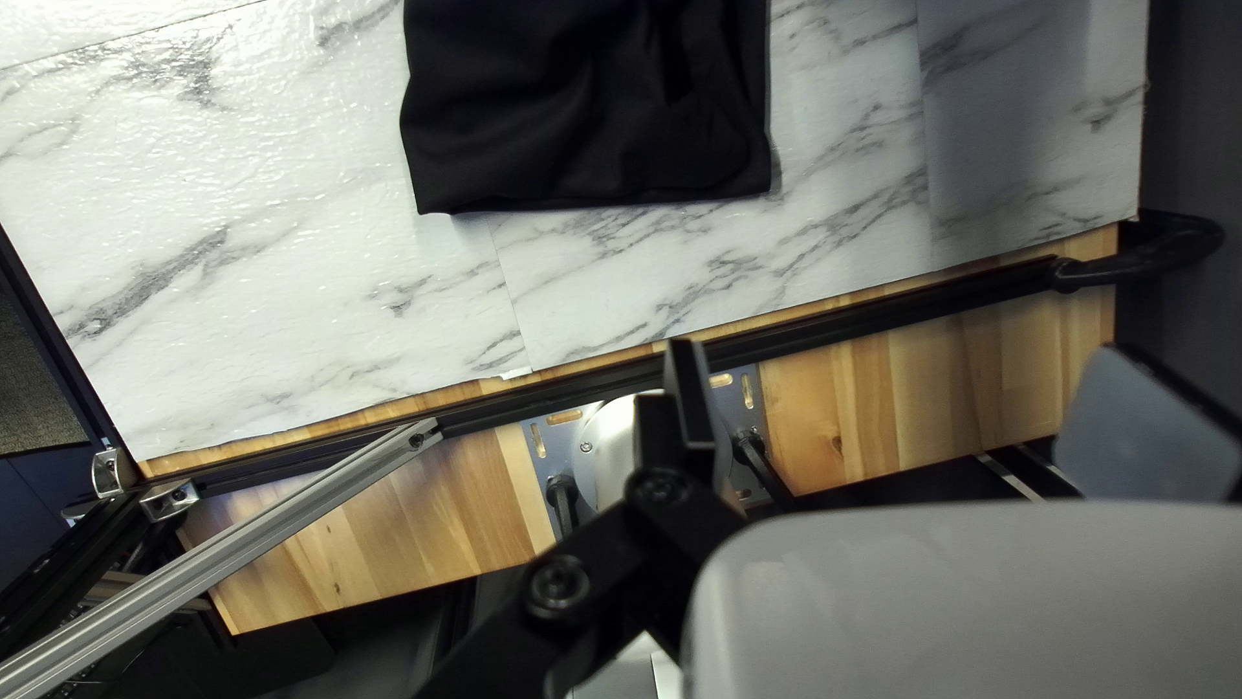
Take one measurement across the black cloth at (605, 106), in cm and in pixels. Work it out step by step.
Real size ≈ 23.4 cm
Endpoints: (403, 106), (765, 106)
Apparent size = 765 − 403 = 362 px
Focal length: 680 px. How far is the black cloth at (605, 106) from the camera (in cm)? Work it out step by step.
Depth = focal length × real size / apparent size = 680 × 23.4 / 362 = 44.0 cm
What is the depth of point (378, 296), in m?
0.48
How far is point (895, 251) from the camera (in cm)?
49.5
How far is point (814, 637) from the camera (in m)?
0.07
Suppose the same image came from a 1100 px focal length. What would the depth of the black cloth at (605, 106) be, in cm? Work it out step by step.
Depth = focal length × real size / apparent size = 1100 × 23.4 / 362 = 71.1 cm
